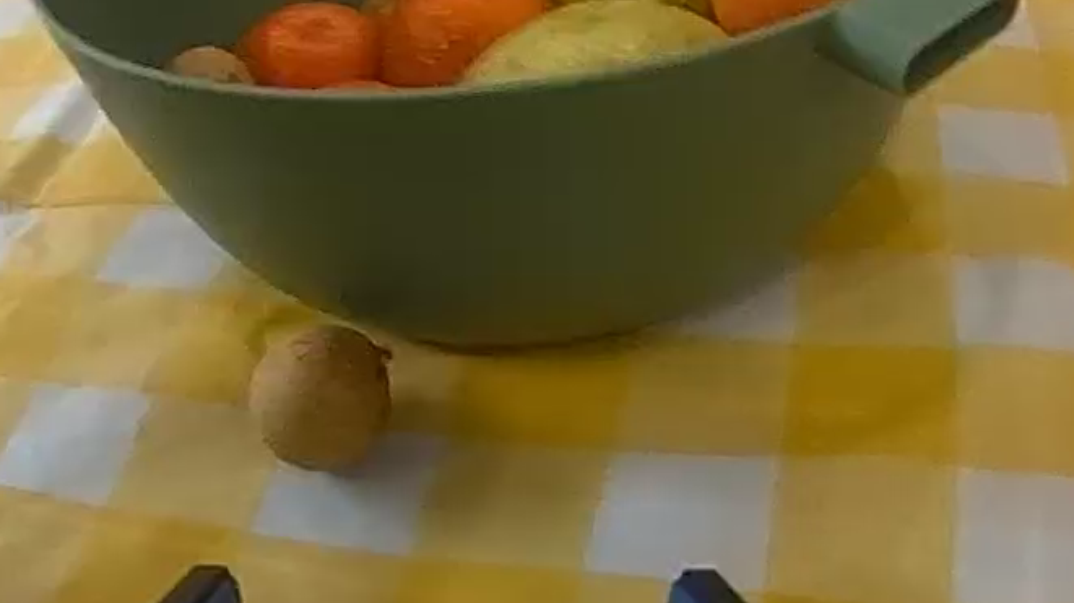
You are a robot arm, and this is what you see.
- Before the grasp: does the small round brown fruit fit within a 0.013 m grip aperture? (Y/N)
- N.
- In this picture, how far from the camera is the small round brown fruit (metres)?
- 0.209 m.
